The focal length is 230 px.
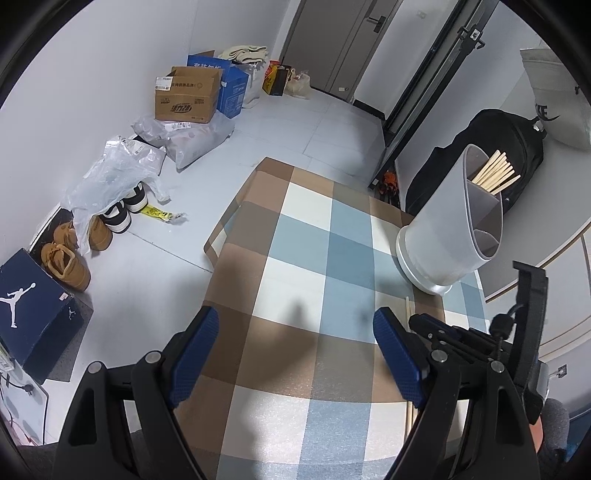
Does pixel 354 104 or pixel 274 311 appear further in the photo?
pixel 354 104

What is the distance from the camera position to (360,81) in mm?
1754

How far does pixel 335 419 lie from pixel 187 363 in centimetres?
15.6

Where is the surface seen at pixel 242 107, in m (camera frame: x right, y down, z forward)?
(-0.336, -0.927, 1.218)

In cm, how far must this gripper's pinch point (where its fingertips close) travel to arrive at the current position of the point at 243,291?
8.3

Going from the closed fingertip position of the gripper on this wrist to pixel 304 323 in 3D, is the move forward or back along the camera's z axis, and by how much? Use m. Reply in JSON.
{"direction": "forward", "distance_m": 0.072}

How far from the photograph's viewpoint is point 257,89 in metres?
1.203

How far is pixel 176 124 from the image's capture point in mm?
757

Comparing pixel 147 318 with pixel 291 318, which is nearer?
pixel 291 318

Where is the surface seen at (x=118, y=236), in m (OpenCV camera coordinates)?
(-0.581, -0.052, 0.583)

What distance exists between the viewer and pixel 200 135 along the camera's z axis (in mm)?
794

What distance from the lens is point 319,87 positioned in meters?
1.938

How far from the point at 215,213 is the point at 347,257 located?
0.614 meters

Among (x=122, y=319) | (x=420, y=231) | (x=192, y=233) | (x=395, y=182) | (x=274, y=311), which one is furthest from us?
(x=395, y=182)

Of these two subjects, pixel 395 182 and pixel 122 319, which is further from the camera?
pixel 395 182

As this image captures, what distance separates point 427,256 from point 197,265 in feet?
1.976

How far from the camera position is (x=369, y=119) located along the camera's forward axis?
73.48 inches

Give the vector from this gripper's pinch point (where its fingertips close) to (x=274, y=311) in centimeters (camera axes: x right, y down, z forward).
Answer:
(-1.8, 1.9, 6.9)

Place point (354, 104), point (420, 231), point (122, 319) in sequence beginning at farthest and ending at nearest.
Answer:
1. point (354, 104)
2. point (122, 319)
3. point (420, 231)

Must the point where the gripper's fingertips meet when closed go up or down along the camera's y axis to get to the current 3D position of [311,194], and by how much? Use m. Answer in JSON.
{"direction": "up", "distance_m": 0.114}

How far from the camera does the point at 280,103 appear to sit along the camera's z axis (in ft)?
4.686

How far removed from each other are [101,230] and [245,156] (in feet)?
2.276

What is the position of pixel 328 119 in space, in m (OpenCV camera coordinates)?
(0.248, -0.999, 1.502)

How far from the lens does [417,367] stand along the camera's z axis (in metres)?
0.066

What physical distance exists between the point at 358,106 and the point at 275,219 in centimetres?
238.0

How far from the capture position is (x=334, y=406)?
0.165m

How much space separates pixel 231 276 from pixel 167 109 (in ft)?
3.099
